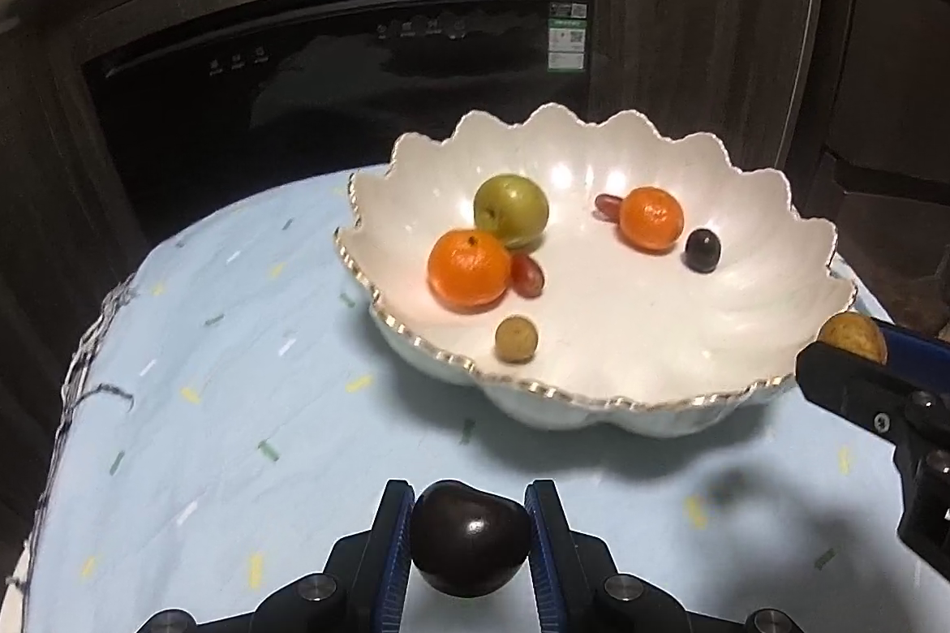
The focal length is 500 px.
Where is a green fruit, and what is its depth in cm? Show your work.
Pixel: (512, 210)
Endpoints: (479, 187), (544, 231)
Apparent span = √((544 - 479)² + (231 - 187)²) = 78 px
True span ≈ 4.8 cm
Depth = focal length × true span / apparent span = 500 × 4.8 / 78 = 30.8 cm
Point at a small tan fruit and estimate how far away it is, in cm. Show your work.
Pixel: (516, 338)
Endpoints: (514, 363), (517, 315)
Apparent span = √((517 - 514)² + (363 - 315)²) = 48 px
True span ≈ 2.4 cm
Depth = focal length × true span / apparent span = 500 × 2.4 / 48 = 25.0 cm
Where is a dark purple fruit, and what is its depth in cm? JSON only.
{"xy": [469, 539], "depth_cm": 10.5}
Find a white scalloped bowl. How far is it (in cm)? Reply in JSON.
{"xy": [638, 376], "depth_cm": 24.0}
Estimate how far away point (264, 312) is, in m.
0.296
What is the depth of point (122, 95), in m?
0.416
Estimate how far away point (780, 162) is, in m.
0.594
